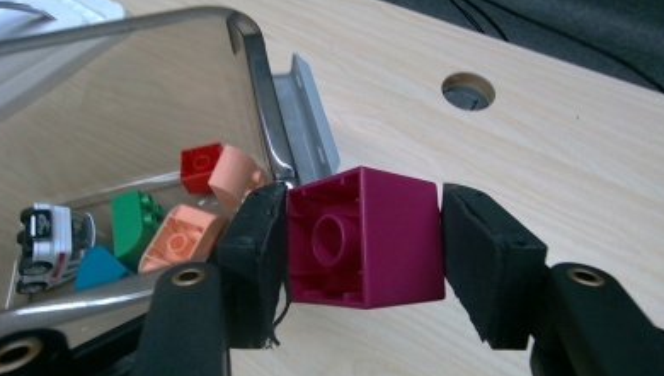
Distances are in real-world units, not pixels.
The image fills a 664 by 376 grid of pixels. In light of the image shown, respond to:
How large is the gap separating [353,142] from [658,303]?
0.806 ft

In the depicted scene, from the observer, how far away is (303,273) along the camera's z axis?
0.305ft

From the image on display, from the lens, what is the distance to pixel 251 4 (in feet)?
1.390

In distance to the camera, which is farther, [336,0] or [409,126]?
[336,0]

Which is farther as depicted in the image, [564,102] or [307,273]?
[564,102]

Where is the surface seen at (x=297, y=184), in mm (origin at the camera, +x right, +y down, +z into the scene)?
(-14, -1, 153)

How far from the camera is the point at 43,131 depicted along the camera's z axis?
10.36 inches

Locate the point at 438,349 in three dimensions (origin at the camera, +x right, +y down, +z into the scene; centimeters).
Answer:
(6.9, 10.5, 23.9)

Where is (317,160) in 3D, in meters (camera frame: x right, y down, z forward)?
(-0.007, -0.014, 0.187)

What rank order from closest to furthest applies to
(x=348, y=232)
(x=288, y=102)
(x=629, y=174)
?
(x=348, y=232) < (x=288, y=102) < (x=629, y=174)

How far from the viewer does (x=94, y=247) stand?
0.244m

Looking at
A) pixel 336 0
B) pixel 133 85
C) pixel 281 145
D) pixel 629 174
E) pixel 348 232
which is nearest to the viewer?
pixel 348 232

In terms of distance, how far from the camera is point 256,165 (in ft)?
0.893

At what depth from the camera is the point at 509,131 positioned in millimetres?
324

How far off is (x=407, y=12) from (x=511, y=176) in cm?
22.4

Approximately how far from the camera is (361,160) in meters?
0.313

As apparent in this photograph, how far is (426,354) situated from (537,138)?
8.17 inches

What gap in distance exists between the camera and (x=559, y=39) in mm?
1307

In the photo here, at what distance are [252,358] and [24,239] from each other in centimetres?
16.1

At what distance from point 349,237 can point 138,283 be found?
88mm

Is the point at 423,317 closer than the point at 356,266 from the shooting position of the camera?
No

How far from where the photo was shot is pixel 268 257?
0.248 feet

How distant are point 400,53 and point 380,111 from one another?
81 mm
